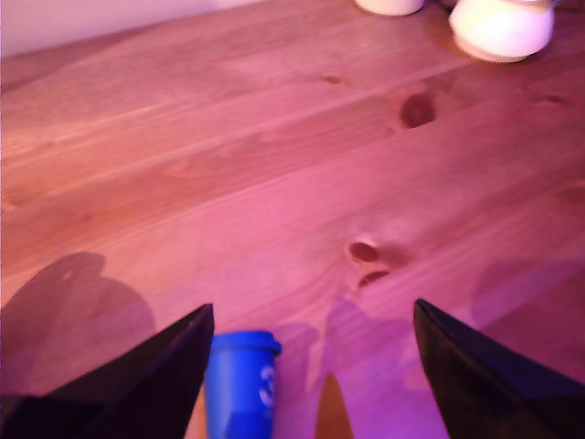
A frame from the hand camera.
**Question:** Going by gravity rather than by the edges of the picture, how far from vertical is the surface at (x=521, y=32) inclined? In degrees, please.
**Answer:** roughly 39°

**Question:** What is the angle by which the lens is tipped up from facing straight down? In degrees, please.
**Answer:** roughly 41°

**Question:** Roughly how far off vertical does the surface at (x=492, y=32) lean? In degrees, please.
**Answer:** roughly 31°

